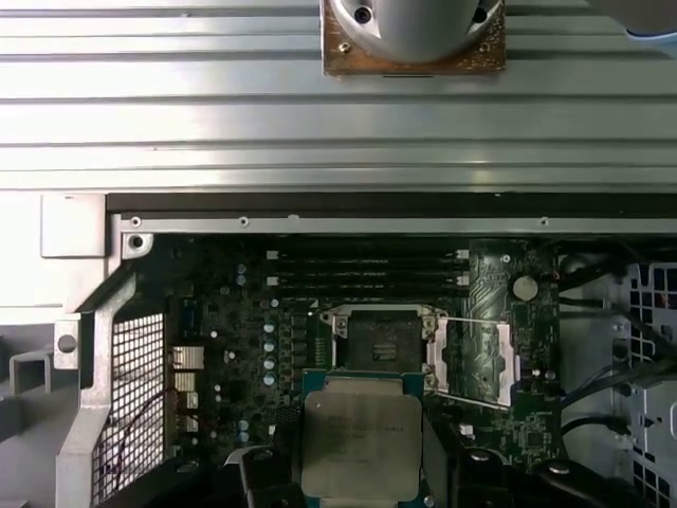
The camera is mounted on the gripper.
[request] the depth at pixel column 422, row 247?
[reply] About 33.9 cm.
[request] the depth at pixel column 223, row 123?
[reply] About 36.7 cm.
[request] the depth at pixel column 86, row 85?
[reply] About 36.9 cm.
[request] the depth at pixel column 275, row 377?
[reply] About 33.1 cm.
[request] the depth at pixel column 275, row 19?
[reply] About 37.1 cm.
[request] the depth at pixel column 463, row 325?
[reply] About 33.5 cm.
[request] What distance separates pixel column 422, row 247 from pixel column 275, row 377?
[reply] The distance is about 15.6 cm.
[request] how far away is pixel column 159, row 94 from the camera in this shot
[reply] Close to 36.8 cm.
